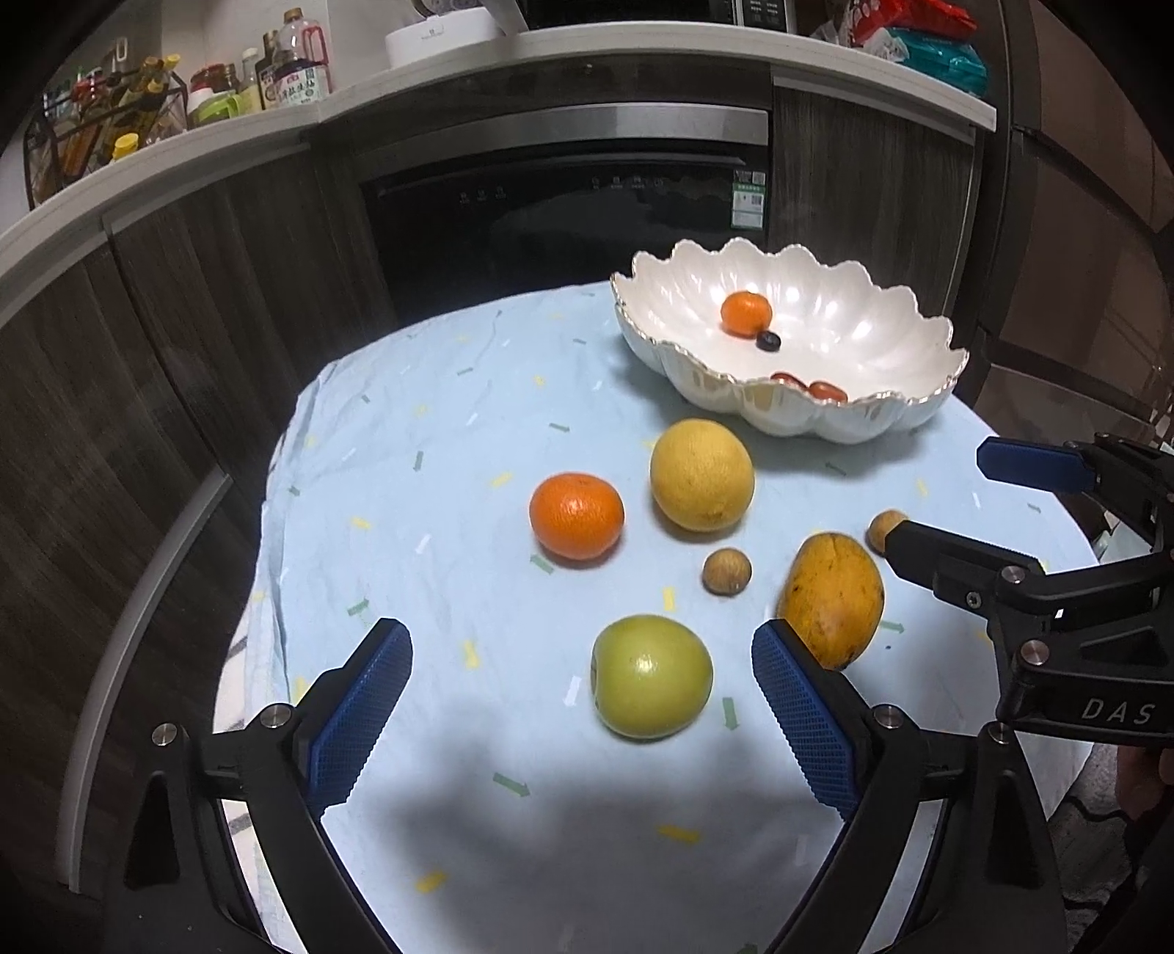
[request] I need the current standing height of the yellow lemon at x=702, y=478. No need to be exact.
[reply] 5 cm
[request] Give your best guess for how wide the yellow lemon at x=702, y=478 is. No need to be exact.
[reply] 5 cm
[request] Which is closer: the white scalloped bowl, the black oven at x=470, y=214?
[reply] the white scalloped bowl
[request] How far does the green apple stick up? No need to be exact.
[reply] 4 cm
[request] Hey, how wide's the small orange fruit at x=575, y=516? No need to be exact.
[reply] 5 cm
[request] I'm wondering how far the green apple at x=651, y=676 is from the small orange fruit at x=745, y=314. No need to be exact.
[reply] 32 cm
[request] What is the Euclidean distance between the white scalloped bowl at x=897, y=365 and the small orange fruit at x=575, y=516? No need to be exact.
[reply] 31 cm
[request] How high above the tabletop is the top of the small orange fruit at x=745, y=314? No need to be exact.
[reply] 4 cm
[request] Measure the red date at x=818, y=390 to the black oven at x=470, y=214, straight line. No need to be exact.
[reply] 53 cm
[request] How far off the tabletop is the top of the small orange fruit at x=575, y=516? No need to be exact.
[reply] 3 cm
